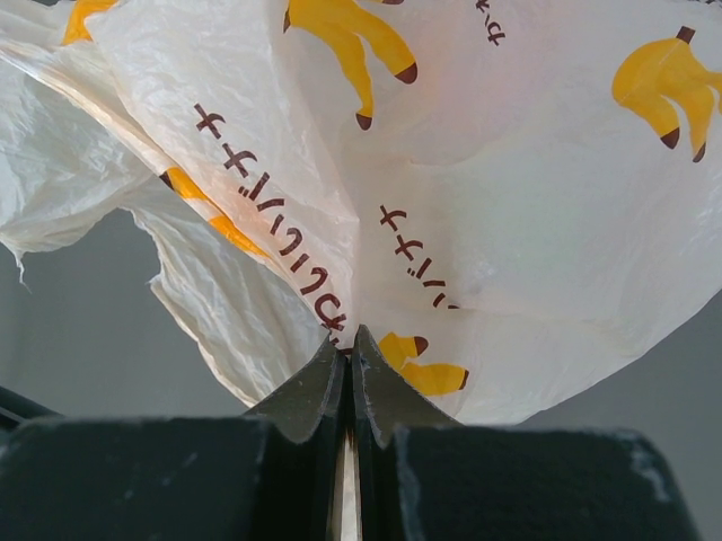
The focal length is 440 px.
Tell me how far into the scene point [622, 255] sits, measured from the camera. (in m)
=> 0.272
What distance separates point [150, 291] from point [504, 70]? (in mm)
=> 309
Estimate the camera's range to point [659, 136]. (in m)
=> 0.262
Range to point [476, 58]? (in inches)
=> 9.9
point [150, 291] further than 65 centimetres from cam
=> nope
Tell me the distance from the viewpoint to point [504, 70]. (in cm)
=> 25.6
